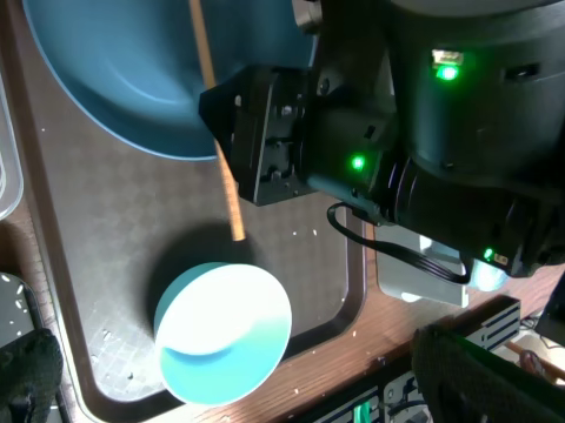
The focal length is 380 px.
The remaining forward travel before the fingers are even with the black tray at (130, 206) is 7.9 in.
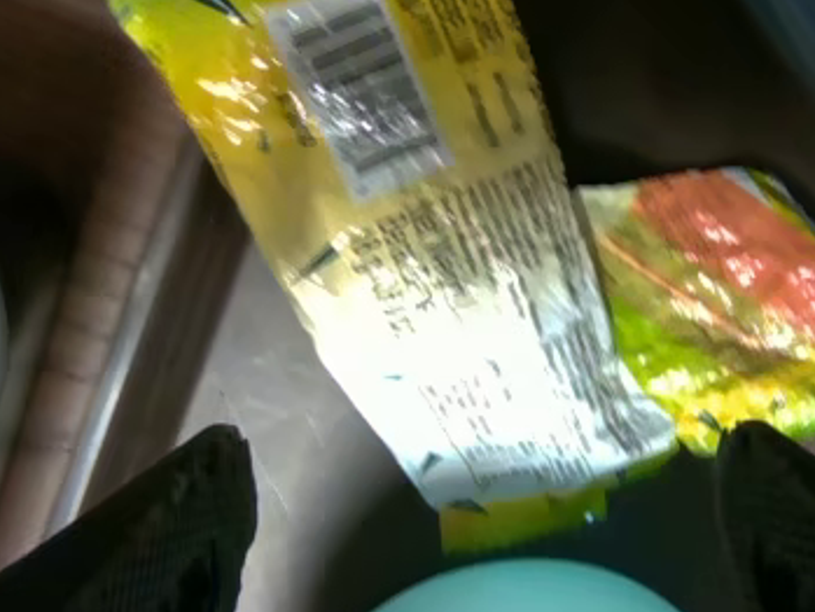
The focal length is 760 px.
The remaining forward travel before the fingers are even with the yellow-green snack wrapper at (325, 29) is 1.6 in.
